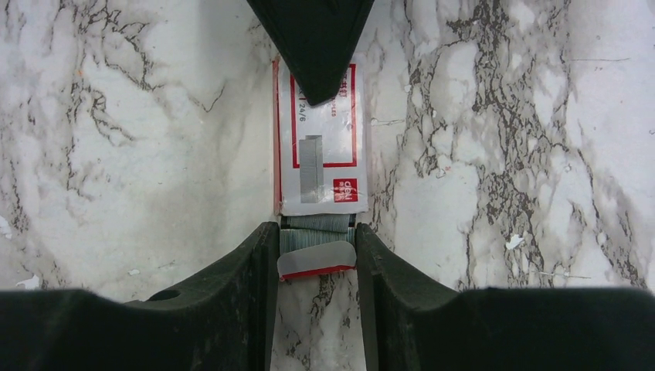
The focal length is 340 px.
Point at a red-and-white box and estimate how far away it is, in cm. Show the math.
Position in the image: (319, 147)
Endpoints: (275, 136), (364, 136)
Span in pixels = 364 - 275 = 89 px
Physical span ≈ 3.7 cm
Depth = focal length * physical span / span in pixels = 340 * 3.7 / 89 = 14.1 cm
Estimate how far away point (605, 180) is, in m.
0.168
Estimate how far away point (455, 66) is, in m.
0.161
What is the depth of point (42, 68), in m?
0.146
